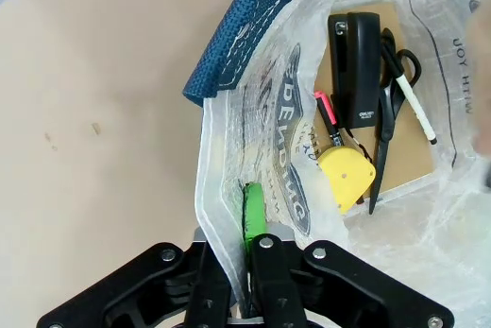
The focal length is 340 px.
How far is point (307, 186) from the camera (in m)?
0.264
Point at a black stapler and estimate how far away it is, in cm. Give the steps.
Position in the image: (355, 50)
Edge pixels: (353, 12), (359, 126)
Size in the image = √((359 - 353)² + (126 - 12)²) = 114 px
Actual size ≈ 10.7 cm
Distance from the camera = focal length × actual size / size in the image = 340 × 10.7 / 114 = 31.9 cm
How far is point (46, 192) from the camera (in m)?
0.324
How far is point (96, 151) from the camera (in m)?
0.330
